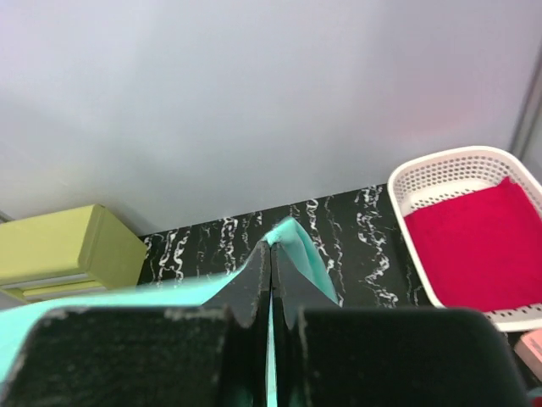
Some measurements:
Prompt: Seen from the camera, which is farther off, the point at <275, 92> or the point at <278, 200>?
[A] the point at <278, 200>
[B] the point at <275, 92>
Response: [A]

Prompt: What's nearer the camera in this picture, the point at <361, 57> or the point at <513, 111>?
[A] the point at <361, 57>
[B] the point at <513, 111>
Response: [A]

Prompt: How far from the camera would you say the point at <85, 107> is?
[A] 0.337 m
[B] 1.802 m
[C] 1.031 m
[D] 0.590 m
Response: [D]

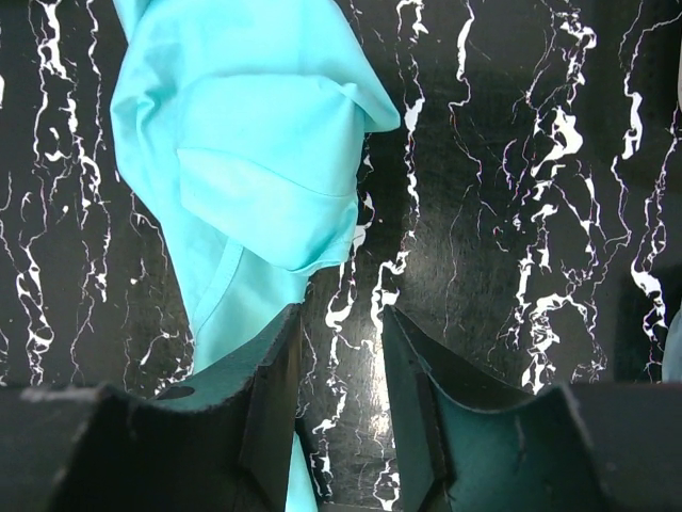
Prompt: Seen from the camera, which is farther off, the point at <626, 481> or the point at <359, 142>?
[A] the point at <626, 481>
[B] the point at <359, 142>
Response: [B]

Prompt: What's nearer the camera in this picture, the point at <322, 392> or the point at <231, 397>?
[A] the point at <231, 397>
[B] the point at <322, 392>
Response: [A]

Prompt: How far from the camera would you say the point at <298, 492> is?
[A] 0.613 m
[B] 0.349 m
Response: [B]

